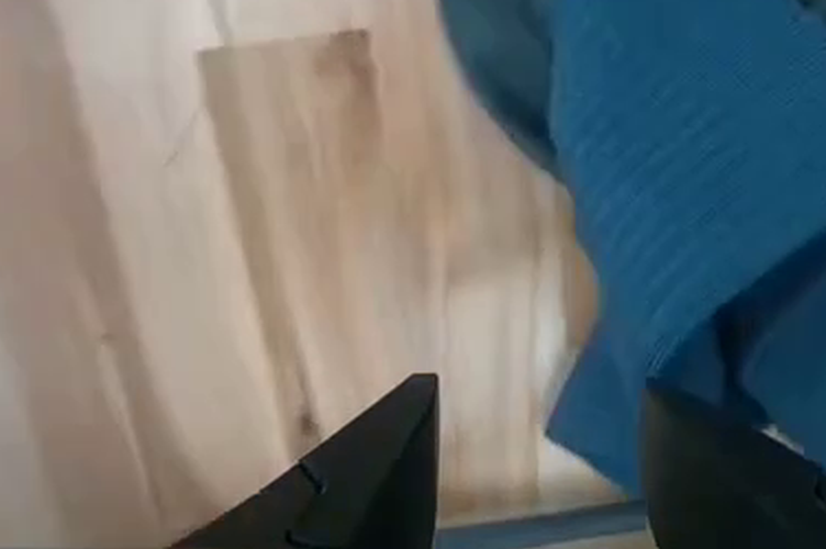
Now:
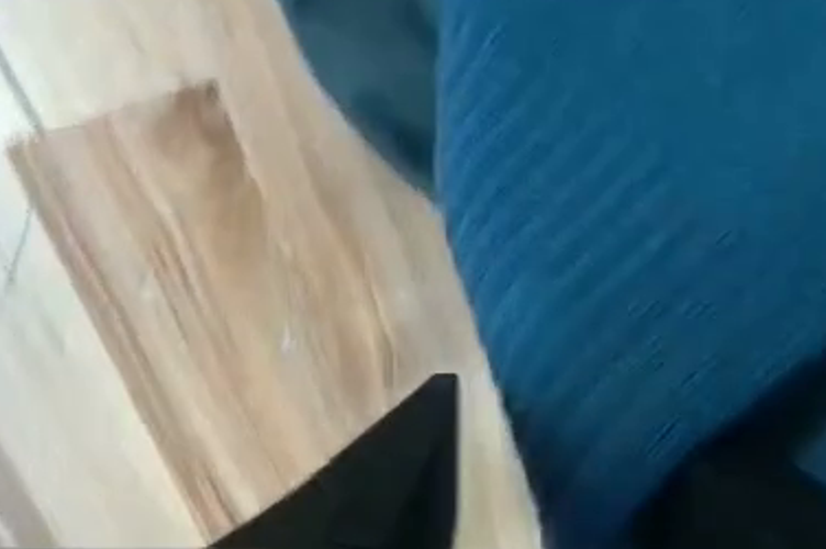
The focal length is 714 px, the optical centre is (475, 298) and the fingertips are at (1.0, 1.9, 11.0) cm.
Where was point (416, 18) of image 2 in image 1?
[528, 12]
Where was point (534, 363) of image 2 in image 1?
[631, 241]
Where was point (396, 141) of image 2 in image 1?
[497, 93]
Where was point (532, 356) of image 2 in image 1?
[630, 235]
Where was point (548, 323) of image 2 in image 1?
[645, 211]
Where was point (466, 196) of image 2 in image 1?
[575, 116]
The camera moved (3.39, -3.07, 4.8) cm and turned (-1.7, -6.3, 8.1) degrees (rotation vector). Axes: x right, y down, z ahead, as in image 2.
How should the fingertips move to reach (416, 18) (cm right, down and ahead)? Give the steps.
Same point in image 1: (528, 12)
Lens distortion: small
With the camera's turn undone = (528, 12) rotated by (1.7, 6.3, -8.1) degrees = (565, -27)
Shift in x = 565 - 416 = 149 px
Pixels from centre = 565 - 475 = 90 px
Depth = (focal length * move right - pixels from centre * move ahead) / shift = (714 * 3.39 - 90 * 4.8) / 149 = (2420.46 - 432) / 149 = 1988.46 / 149 = 13.3 cm
Right of the camera = (x - centre x) * depth / focal length = (416 - 475) * 13.3 / 714 = -1.1 cm
Down from the camera = (y - centre y) * depth / focal length = (18 - 298) * 13.3 / 714 = -5.2 cm
Offset = (right, down, depth) - fingertips = (-1.1, -5.2, 13.3) - (1.0, 1.9, 11.0) = (-2.1, -7.1, 2.3) cm
Between the fingers? no
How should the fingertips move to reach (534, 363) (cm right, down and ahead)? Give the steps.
Same point in image 1: (631, 241)
Lens distortion: small
With the camera's turn undone = (631, 241) rotated by (1.7, 6.3, -8.1) degrees = (704, 190)
Shift in y = 190 - 363 = -173 px
Pixels from centre = 190 - 298 = -108 px
Depth = (focal length * move down - pixels from centre * move ahead) / shift = (714 * (-3.07) - (-108) * 4.8) / (-173) = (-2191.98 - (-518.4)) / (-173) = -1673.58 / (-173) = 9.7 cm
Right of the camera = (x - centre x) * depth / focal length = (534 - 475) * 9.7 / 714 = 0.8 cm
Down from the camera = (y - centre y) * depth / focal length = (363 - 298) * 9.7 / 714 = 0.9 cm
Offset = (right, down, depth) - fingertips = (0.8, 0.9, 9.7) - (1.0, 1.9, 11.0) = (-0.2, -1.0, -1.3) cm
Between the fingers? maybe
